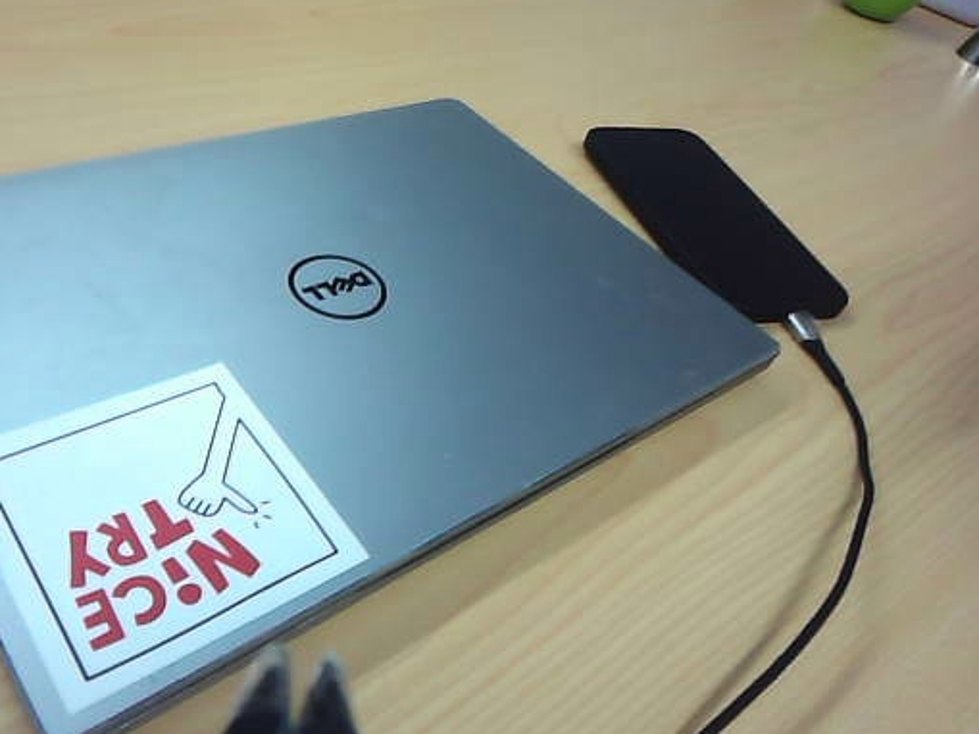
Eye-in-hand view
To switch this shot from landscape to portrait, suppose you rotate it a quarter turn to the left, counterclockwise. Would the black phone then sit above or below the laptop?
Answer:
above
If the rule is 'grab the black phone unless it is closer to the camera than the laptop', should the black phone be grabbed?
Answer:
yes
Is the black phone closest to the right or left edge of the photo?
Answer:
right
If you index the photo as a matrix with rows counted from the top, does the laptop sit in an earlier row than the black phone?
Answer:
no
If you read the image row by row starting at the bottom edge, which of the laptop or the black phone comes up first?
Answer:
the laptop
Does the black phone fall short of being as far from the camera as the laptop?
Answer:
no
